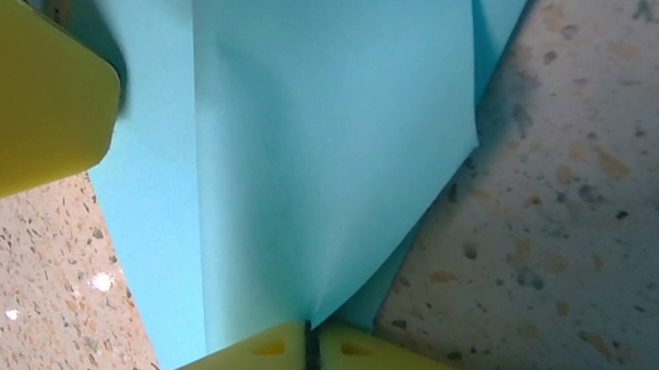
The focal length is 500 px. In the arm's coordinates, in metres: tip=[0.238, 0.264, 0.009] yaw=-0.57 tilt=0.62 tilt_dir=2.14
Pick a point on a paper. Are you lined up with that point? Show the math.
Paper: at (318, 83)
Spot straight below the gripper: (320, 342)
Offset right in the picture ≈ 0.004 m
Offset up in the picture ≈ 0.050 m
Picture right, in the arm's axes = (cos(yaw), sin(yaw)) = (cos(-0.57), sin(-0.57)) = (0.842, -0.540)
Picture up, in the arm's axes = (-sin(yaw), cos(yaw)) = (0.540, 0.842)
Move = offset right × picture right + offset up × picture up = 0.004 × (0.842, -0.540) + 0.050 × (0.540, 0.842) = (0.030, 0.040) m
Goal = tip + move = (0.238, 0.264) + (0.030, 0.040) = (0.268, 0.304) m
Distance to move = √(0.030² + 0.040²) = 0.050 m
Lined up (within 0.02 m)? 0.050 ≥ 0.02, so no
